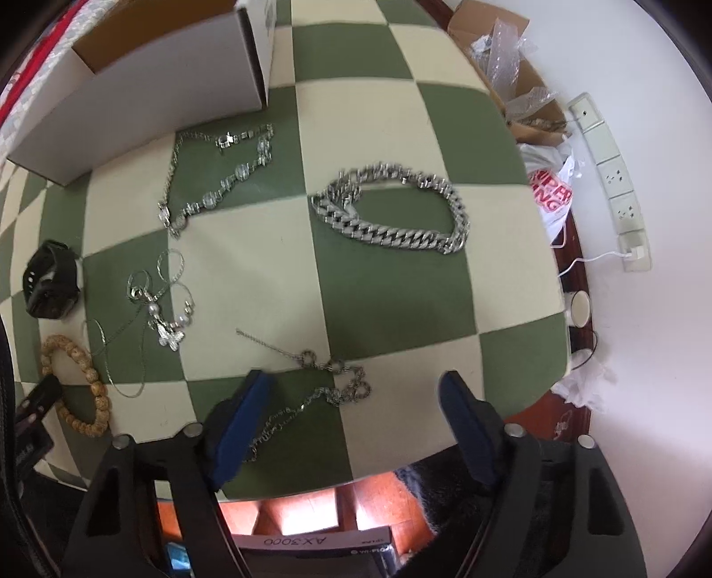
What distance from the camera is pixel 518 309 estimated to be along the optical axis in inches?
5.20

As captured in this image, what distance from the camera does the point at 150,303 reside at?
0.365ft

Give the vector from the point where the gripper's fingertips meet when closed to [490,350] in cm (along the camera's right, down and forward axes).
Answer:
(7.0, -1.1, 0.0)

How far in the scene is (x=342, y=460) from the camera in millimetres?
121

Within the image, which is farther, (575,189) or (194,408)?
(575,189)

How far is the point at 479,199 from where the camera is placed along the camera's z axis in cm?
13.0

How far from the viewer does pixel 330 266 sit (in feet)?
0.398

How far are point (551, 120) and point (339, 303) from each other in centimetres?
71.7

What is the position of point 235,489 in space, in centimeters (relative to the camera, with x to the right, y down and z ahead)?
(-6.5, 10.3, 11.4)

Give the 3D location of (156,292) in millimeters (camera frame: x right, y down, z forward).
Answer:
(-99, -5, 112)

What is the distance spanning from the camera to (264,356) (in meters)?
0.118

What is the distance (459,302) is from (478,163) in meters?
0.082

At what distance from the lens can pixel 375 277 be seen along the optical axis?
0.405ft

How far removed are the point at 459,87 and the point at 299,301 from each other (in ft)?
0.566

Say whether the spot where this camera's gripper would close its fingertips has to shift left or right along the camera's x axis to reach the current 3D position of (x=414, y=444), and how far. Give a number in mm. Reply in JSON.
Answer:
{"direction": "right", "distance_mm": 30}

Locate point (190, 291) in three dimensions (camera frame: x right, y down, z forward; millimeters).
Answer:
(-78, -5, 114)

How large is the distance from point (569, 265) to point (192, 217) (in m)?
0.810

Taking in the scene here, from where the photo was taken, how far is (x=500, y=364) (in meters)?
0.130

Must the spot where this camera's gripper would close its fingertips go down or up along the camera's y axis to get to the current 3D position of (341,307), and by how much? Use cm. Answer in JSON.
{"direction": "up", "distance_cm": 3.4}

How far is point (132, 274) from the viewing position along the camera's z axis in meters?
0.110

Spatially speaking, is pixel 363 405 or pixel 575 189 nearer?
pixel 363 405

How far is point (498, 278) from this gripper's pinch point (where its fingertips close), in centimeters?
9.0

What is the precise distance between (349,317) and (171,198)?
112mm

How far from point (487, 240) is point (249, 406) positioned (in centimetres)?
13.5
